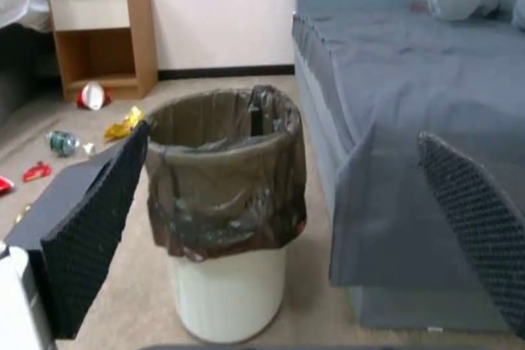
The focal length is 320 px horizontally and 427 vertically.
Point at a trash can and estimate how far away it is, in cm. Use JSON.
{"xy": [226, 158], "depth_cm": 38.5}
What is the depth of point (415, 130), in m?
0.378
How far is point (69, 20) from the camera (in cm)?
140.1
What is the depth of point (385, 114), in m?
0.388
